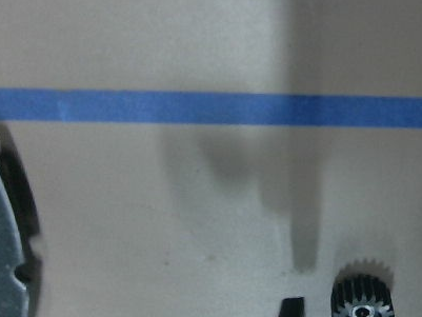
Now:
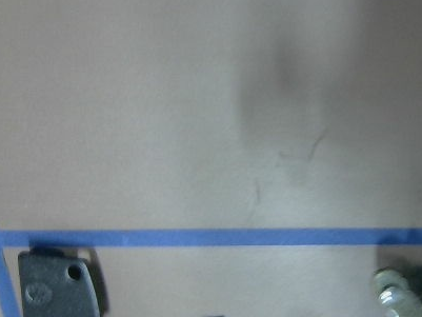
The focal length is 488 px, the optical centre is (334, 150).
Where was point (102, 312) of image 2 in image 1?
[26, 236]
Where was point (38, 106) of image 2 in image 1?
out of view
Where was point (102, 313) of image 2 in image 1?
[27, 238]
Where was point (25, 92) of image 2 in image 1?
out of view
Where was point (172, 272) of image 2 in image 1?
[148, 169]
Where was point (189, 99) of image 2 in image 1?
out of view
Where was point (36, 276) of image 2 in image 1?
out of view
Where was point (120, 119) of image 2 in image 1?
out of view
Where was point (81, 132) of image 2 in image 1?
out of view
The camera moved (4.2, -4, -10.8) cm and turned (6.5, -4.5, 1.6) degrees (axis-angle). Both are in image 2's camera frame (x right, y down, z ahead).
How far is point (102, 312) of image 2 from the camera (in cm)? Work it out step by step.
In image 1: (26, 236)
Lens distortion: small
Corrected for the turn = (26, 236) rotated by (-6.5, 4.5, -1.6) degrees = (73, 297)
Disparity in x = 73 − 102 = -29 px
Pixels from centre = 73 − 334 = -261 px
Depth = (focal length × move right − pixels from centre × move ahead) ÷ disparity = (488 × 4.2 − (-261) × (-10.8)) ÷ (-29) = (2049.6 − 2818.8) ÷ (-29) = -769.2 ÷ (-29) = 26.5 cm
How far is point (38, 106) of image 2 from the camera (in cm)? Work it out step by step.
In image 1: out of view, so can't triangulate
Depth by eye ≈ 23.1 cm
